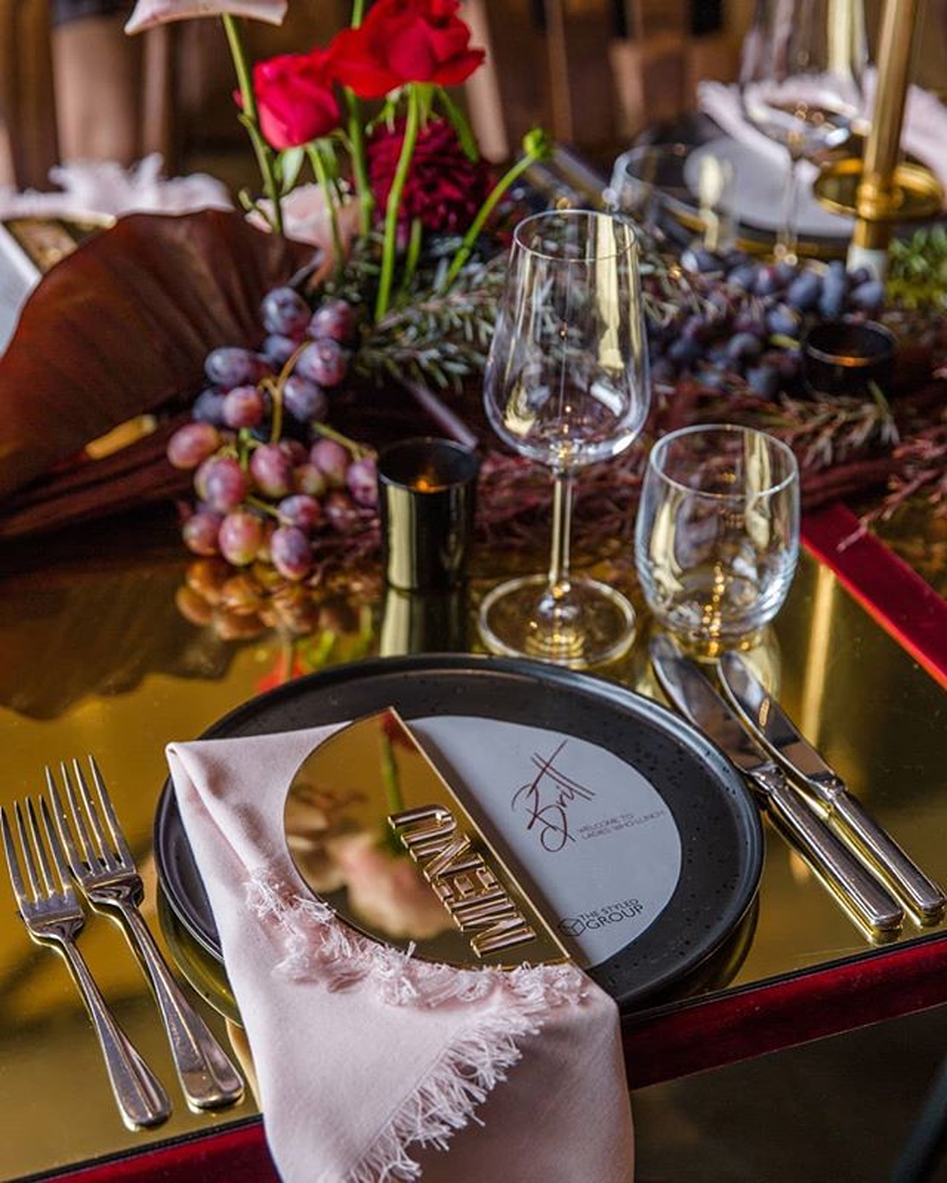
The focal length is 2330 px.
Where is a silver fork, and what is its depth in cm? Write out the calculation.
Pixel: (123, 898)
Opposite edges: (61, 765), (221, 1105)
Apparent size = sqrt((221 - 61)^2 + (1105 - 765)^2) = 376 px
Actual size: about 15.6 cm
Depth = focal length * actual size / apparent size = 2330 * 15.6 / 376 = 96.7 cm
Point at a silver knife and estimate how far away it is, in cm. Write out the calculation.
Pixel: (776, 790)
Opposite edges: (651, 639), (894, 932)
Apparent size = sqrt((894 - 651)^2 + (932 - 639)^2) = 381 px
Actual size: about 17.2 cm
Depth = focal length * actual size / apparent size = 2330 * 17.2 / 381 = 105.2 cm
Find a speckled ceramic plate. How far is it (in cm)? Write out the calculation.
Pixel: (546, 802)
Opposite edges: (231, 713), (759, 868)
Apparent size = sqrt((759 - 231)^2 + (868 - 713)^2) = 550 px
Actual size: about 24.4 cm
Depth = focal length * actual size / apparent size = 2330 * 24.4 / 550 = 103.4 cm
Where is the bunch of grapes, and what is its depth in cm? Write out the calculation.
Pixel: (274, 444)
Opposite edges: (256, 565), (298, 293)
Apparent size = sqrt((298 - 256)^2 + (565 - 293)^2) = 275 px
Actual size: about 14.8 cm
Depth = focal length * actual size / apparent size = 2330 * 14.8 / 275 = 125.4 cm
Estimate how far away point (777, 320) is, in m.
1.40
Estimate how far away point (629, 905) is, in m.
0.98
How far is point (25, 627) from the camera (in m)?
1.19
